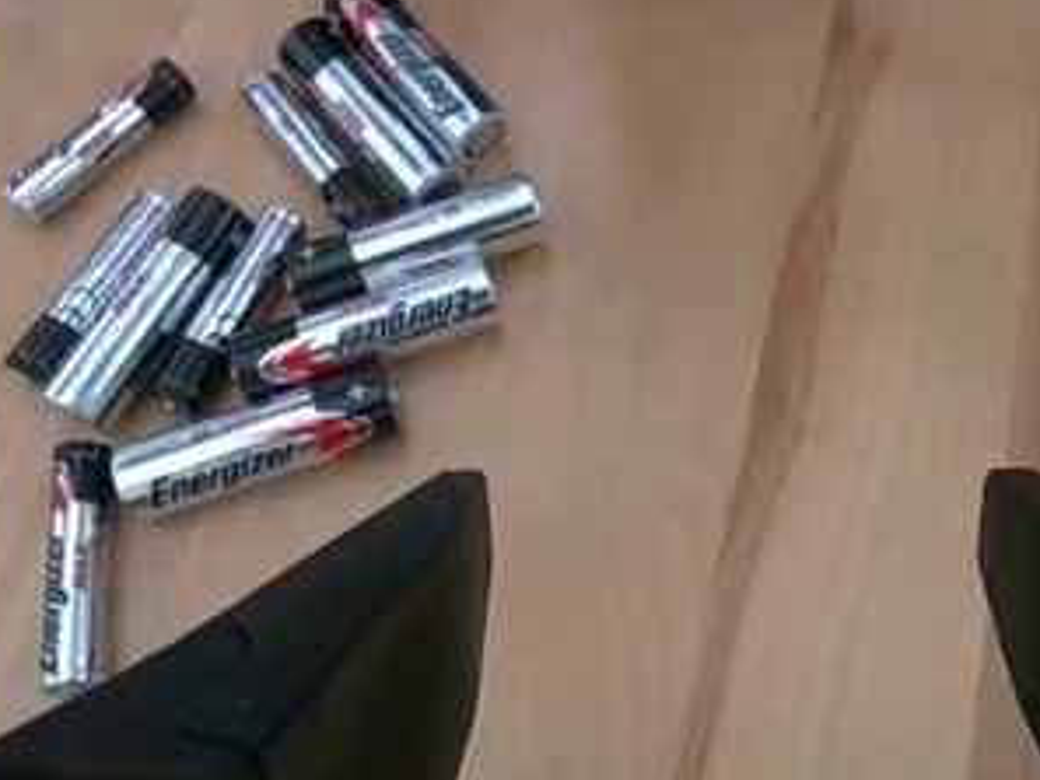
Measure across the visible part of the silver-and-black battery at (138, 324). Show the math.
Physical size ≈ 4.9 cm
Opposite edges: (74, 415), (226, 200)
Apparent size = √((226 - 74)² + (415 - 200)²) = 263 px
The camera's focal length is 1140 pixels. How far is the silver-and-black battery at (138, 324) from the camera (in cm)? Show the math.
Depth = focal length · physical size / apparent size = 1140 · 4.9 / 263 = 21.2 cm
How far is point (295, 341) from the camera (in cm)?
20.8
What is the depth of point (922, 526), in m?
0.21
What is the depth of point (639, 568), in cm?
20.2
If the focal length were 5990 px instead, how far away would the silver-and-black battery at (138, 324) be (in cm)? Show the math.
Depth = focal length · physical size / apparent size = 5990 · 4.9 / 263 = 111.6 cm
